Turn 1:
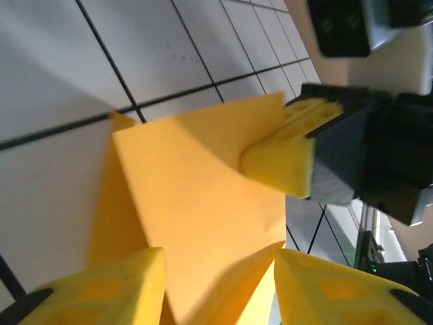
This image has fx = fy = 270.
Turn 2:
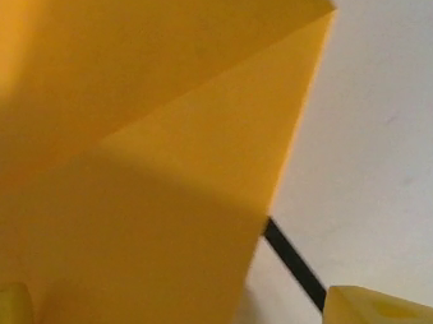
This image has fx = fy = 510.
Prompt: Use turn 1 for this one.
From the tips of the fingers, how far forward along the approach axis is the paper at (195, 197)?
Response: 3.3 cm ahead.

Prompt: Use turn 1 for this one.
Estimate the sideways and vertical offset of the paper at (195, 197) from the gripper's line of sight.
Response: 1.0 cm to the left and 0.5 cm up.

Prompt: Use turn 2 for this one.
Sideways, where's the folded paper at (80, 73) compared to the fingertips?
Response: Best guess: 2.2 cm to the left.

